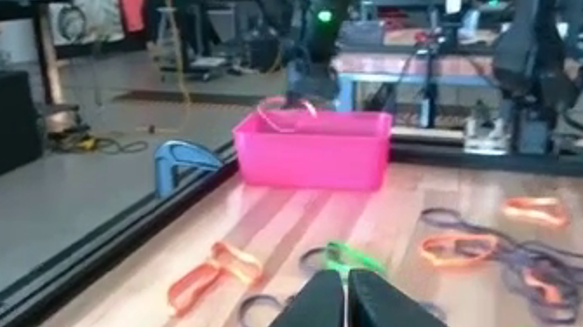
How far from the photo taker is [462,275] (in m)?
0.467

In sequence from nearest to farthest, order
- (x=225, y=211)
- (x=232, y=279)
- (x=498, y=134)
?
(x=232, y=279) → (x=225, y=211) → (x=498, y=134)

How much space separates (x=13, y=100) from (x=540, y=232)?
357.4 cm

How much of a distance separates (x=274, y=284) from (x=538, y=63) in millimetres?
425

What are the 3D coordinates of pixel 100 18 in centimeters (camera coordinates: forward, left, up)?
(494.5, 164.7, 124.4)

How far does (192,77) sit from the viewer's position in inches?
220.84

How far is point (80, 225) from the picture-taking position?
2733 millimetres

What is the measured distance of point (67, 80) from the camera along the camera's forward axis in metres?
5.231

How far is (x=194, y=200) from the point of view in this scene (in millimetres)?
630

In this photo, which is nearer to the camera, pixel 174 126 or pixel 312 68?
pixel 312 68

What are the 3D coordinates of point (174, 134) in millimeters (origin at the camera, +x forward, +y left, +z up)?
(4177, 856, 206)

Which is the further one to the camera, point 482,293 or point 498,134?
point 498,134

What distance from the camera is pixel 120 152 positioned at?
387.1 cm

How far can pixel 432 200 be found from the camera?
2.056ft

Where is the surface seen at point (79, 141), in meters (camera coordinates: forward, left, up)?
(4.054, 1.515, 0.151)

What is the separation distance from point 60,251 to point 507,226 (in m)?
2.290

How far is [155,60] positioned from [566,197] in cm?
536.4

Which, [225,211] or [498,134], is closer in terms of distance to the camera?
[225,211]

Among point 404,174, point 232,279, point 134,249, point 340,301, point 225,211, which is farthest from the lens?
point 404,174

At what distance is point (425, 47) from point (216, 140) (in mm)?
2423

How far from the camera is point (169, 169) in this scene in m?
0.716

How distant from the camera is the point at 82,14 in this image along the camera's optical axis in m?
4.829

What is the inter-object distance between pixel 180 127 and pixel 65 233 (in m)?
1.792
